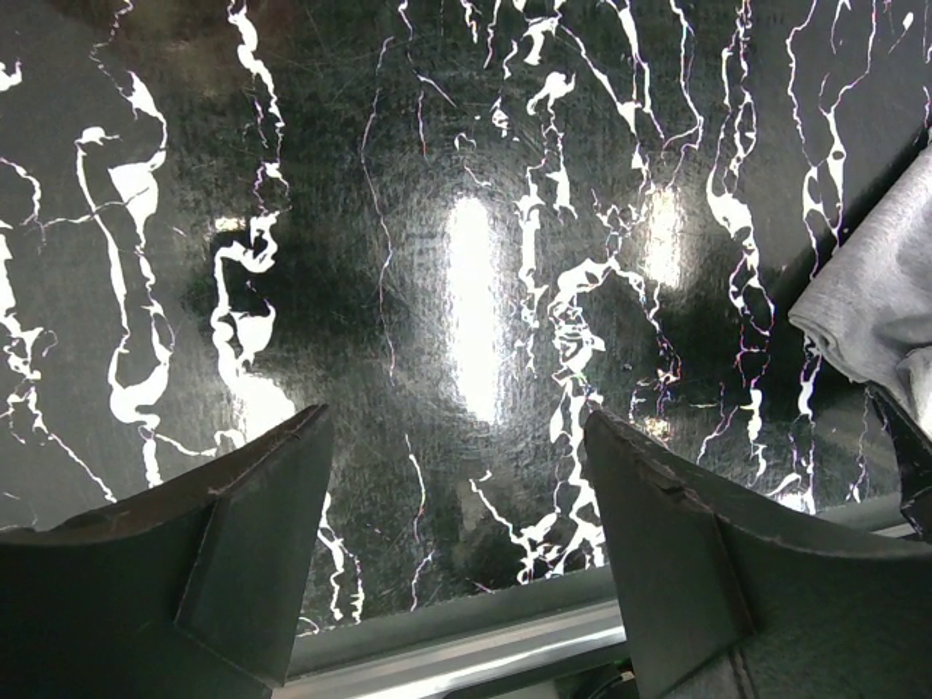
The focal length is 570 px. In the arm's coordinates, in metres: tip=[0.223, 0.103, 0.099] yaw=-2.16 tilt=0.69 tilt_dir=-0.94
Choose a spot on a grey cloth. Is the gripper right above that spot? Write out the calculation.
Grey cloth: at (865, 309)
Spot straight below the gripper: (402, 354)
Offset right in the image ≈ 0.232 m
Offset up in the image ≈ 0.014 m
Image right, in the arm's axes = (cos(yaw), sin(yaw)) = (cos(-2.16), sin(-2.16)) = (-0.556, -0.831)
Image up, in the arm's axes = (-sin(yaw), cos(yaw)) = (0.831, -0.556)
Move = offset right × image right + offset up × image up = 0.232 × (-0.556, -0.831) + 0.014 × (0.831, -0.556) = (-0.117, -0.201) m
Target = tip + move = (0.223, 0.103) + (-0.117, -0.201) = (0.106, -0.098) m
Distance to move = √((-0.117)² + (-0.201)²) = 0.233 m
Lined up (within 0.02 m)? 0.233 ≥ 0.02, so no
